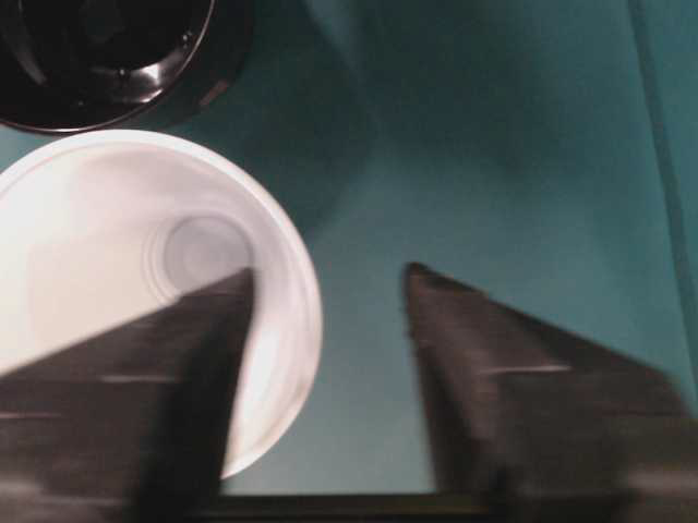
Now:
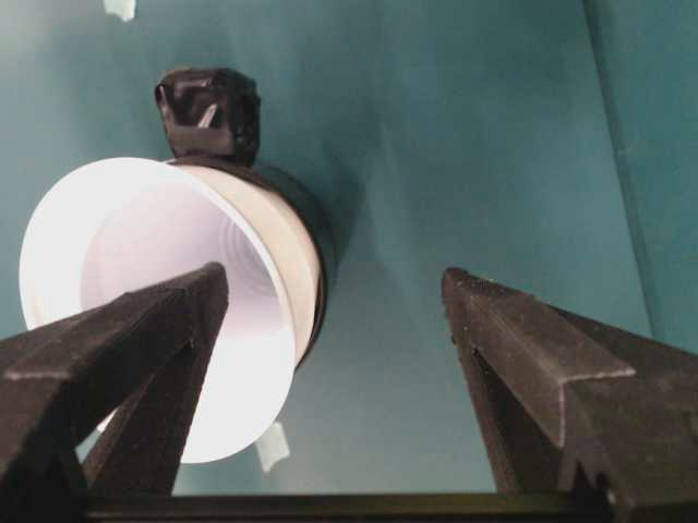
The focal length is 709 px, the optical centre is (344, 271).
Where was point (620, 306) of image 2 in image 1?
[609, 75]
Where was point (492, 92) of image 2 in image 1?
out of view
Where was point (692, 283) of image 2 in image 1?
[697, 45]
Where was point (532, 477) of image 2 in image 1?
on the gripper
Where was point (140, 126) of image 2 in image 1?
out of view
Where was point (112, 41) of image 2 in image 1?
out of view
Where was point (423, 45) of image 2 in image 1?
out of view
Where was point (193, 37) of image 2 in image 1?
out of view
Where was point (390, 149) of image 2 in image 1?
out of view
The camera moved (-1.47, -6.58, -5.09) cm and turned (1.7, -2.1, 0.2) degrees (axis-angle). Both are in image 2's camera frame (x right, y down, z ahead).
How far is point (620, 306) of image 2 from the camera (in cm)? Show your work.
Same point in image 1: (609, 75)
Lens distortion: small
With the camera's turn undone = (609, 75) rotated by (-1.7, 2.1, -0.2) degrees = (636, 94)
Parallax in y = 94 - 306 = -212 px
Pixels from centre = 94 - 271 = -177 px
Depth = (focal length · move down - pixels from centre · move ahead) / parallax = (709 · (-6.58) - (-177) · (-5.09)) / (-212) = (-4665.22 - 900.93) / (-212) = -5566.15 / (-212) = 26.3 cm
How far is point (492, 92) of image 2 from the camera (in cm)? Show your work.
Same point in image 1: out of view, so can't triangulate
Depth ≈ 25.1 cm
